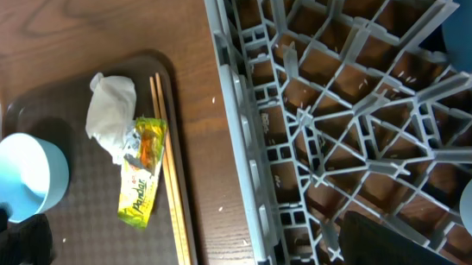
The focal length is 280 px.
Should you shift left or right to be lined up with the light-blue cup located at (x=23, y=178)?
left

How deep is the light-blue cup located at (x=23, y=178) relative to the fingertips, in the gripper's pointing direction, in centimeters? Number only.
29

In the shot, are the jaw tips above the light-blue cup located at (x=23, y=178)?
no

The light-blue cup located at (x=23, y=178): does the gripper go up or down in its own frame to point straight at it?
down

